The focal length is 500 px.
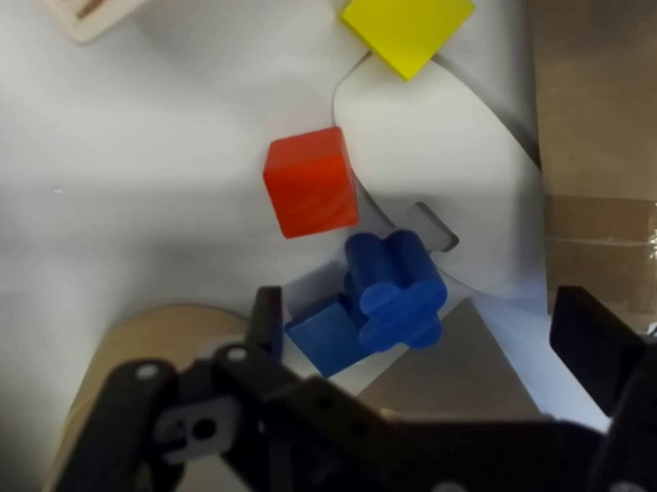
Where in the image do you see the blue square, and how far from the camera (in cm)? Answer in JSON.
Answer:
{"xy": [328, 339], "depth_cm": 22.6}

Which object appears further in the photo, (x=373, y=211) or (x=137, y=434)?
(x=373, y=211)

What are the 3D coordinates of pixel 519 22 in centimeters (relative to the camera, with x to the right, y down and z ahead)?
(7.1, -8.3, 18.8)

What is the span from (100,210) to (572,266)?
195 millimetres

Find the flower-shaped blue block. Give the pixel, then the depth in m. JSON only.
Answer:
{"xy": [403, 317], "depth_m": 0.194}

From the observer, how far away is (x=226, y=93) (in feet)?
0.609

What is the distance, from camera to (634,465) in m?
0.074

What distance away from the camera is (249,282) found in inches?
8.96

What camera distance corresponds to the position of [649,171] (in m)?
0.177

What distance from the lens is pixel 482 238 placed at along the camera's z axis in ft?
0.765

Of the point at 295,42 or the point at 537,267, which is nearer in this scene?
the point at 295,42

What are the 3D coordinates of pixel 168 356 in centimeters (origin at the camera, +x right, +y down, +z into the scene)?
(-6.0, 4.2, 18.8)

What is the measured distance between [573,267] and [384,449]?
0.164m

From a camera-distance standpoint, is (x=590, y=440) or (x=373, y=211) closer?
(x=590, y=440)

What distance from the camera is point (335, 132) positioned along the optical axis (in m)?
0.191

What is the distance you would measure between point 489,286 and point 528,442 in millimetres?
164

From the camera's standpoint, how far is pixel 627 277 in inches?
7.82

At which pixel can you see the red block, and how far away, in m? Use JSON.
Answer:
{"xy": [315, 192], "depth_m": 0.177}

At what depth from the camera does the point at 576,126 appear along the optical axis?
183 millimetres

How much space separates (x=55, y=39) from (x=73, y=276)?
3.76 inches
